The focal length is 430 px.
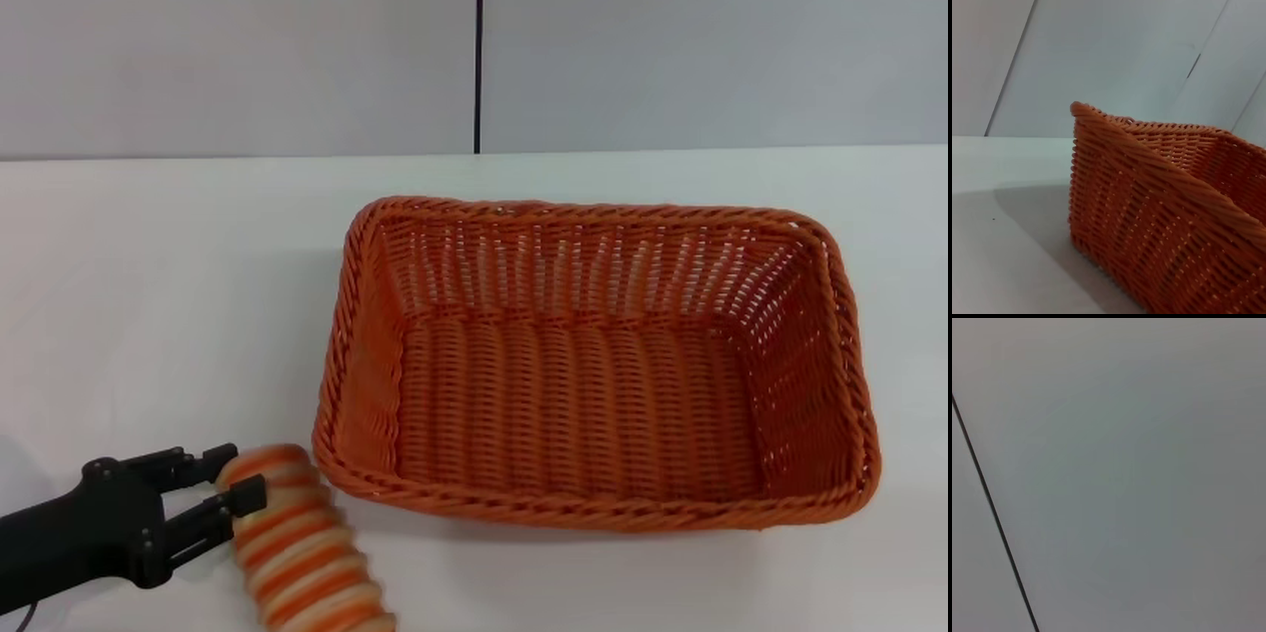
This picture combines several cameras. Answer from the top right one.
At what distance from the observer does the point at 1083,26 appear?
1.593ft

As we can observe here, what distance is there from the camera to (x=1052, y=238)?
1.196 ft

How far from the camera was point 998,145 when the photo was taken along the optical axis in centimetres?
48.2

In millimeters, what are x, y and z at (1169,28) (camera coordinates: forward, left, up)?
(606, -82, 177)

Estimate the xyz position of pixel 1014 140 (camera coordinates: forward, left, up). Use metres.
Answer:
(0.518, 0.114, 0.021)

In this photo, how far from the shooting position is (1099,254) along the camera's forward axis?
13.43 inches

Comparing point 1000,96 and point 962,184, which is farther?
point 1000,96

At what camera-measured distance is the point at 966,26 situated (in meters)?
0.384

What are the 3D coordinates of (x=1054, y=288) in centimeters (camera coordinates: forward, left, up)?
(30.6, 3.9, -9.3)

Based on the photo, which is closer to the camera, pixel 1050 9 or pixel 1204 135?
pixel 1050 9

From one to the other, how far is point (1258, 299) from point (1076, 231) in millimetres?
154

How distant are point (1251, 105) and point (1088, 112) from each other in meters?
0.772

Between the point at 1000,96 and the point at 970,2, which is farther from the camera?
the point at 1000,96

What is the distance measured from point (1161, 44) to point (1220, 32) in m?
0.153

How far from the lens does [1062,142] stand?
59.1cm

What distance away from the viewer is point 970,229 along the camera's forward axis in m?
0.324

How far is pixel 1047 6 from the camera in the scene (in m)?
0.432

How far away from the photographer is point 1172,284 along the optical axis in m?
0.291

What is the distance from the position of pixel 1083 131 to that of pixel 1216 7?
437 mm

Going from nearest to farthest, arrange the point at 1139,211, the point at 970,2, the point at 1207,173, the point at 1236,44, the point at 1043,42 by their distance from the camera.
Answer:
the point at 1139,211 < the point at 970,2 < the point at 1043,42 < the point at 1207,173 < the point at 1236,44

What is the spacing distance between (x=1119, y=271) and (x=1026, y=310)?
0.082 m

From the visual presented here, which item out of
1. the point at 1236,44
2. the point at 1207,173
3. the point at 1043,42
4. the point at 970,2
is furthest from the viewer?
the point at 1236,44

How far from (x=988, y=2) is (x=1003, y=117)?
13.7cm
